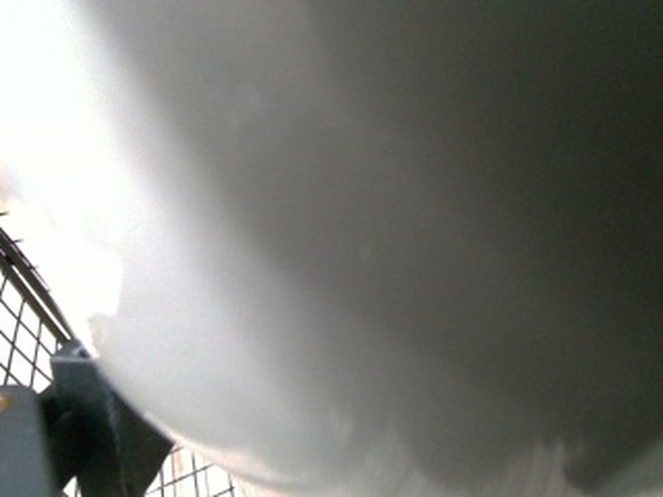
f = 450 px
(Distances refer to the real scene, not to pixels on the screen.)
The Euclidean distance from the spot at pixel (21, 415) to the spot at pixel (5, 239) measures 5 inches.
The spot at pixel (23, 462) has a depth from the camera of 2 inches.
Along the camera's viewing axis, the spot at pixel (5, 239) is 7 inches out.
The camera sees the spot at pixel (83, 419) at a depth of 3 inches.
